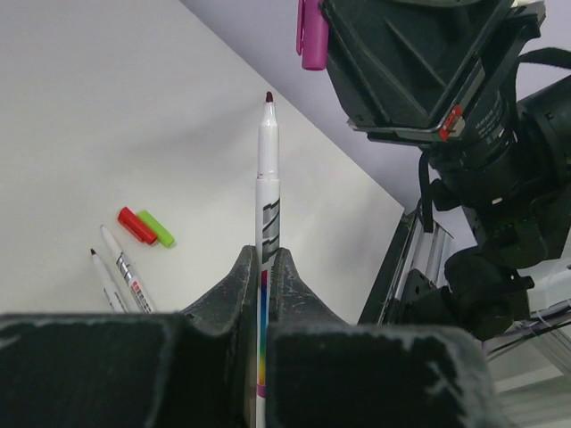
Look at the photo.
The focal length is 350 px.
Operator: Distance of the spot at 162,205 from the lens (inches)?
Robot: roughly 14.2 inches
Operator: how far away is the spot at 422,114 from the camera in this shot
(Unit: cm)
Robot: roughly 17.5 centimetres
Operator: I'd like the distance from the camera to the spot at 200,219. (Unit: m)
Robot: roughly 0.376 metres
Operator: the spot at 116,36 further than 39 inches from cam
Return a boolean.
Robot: false
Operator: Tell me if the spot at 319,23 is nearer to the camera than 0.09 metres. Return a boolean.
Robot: false
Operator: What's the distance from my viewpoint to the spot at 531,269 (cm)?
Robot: roughly 33.7 centimetres
